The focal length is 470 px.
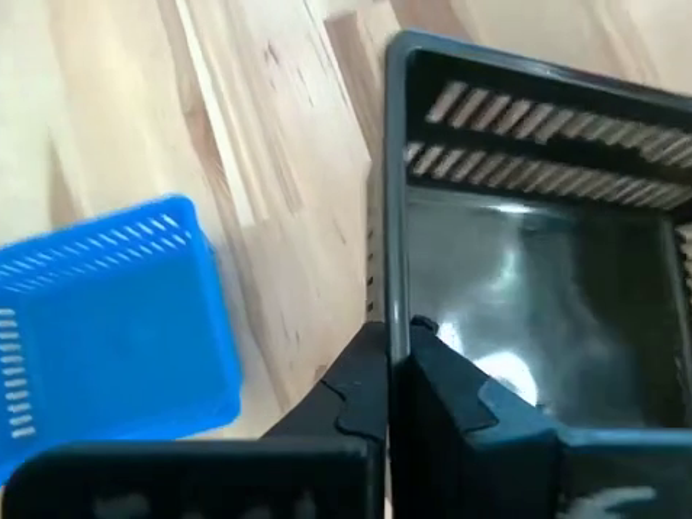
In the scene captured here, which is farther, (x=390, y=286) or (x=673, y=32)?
(x=673, y=32)

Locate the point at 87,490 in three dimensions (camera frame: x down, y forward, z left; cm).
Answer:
(1.7, 3.5, 1.9)

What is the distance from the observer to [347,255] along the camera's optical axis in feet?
0.906

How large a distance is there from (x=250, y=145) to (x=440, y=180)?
0.159 meters

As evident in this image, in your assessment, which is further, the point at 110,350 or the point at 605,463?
the point at 110,350

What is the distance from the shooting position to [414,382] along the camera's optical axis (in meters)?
0.083

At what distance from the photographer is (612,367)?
178mm

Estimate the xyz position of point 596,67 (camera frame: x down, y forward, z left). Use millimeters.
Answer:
(-114, 277, -149)

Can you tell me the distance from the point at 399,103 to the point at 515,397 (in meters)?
0.068

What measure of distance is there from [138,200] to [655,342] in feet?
0.927

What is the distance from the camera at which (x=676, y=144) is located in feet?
0.486

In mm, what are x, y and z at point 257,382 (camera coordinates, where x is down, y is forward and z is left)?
(71, 271, 51)

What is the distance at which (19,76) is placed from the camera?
0.315 meters

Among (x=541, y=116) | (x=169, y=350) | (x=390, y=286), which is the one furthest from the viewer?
(x=169, y=350)

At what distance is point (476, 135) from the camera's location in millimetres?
145

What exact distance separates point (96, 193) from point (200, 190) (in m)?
0.069

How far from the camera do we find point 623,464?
3.5 centimetres

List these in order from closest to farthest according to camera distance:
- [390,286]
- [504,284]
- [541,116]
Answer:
[390,286], [541,116], [504,284]

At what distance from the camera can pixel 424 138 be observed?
0.479ft

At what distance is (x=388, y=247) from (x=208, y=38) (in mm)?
270

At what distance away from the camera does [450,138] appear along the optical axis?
0.479 feet

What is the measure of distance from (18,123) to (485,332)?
32.4 centimetres

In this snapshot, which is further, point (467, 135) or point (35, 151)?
point (35, 151)
